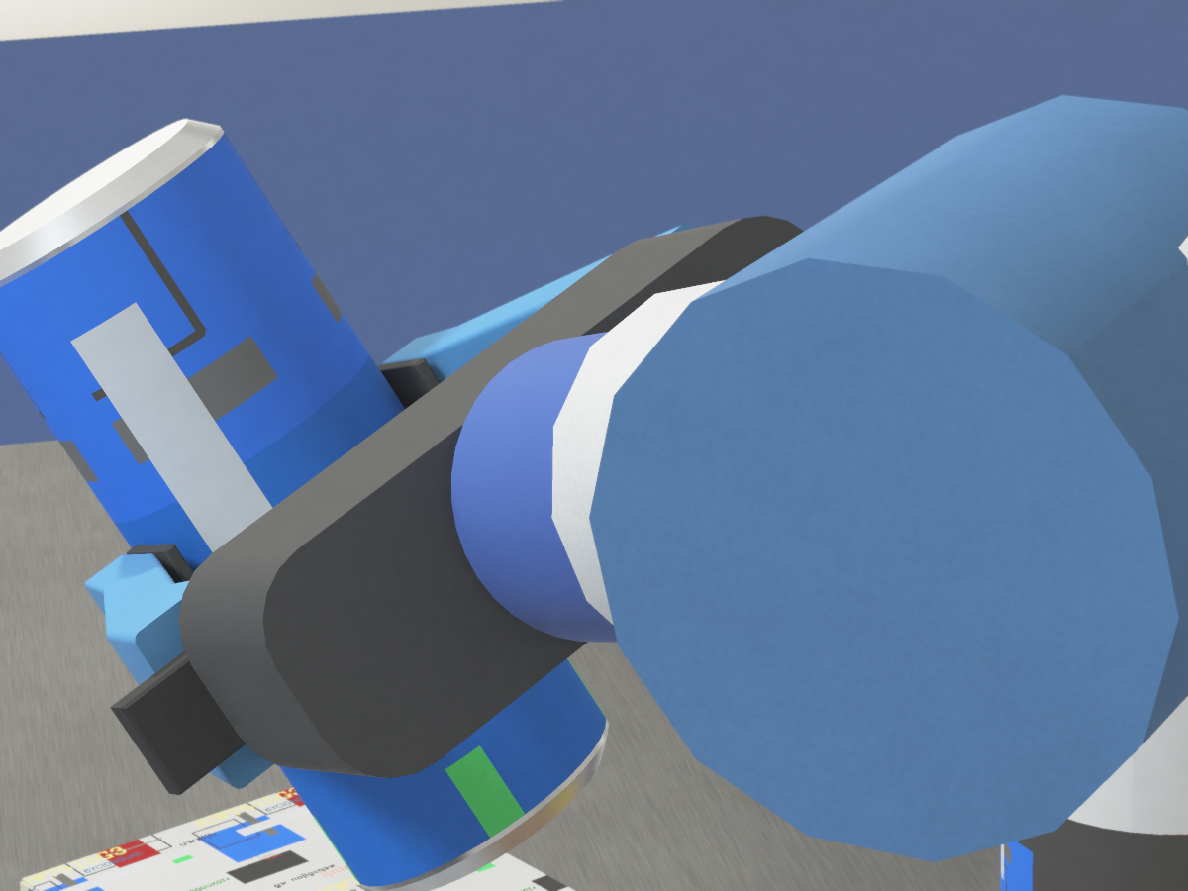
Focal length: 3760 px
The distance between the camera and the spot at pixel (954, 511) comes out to 404mm.
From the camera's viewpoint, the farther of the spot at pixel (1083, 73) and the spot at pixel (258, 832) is the spot at pixel (1083, 73).
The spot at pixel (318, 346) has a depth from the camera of 637mm.
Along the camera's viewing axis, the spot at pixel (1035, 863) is 1037mm out.
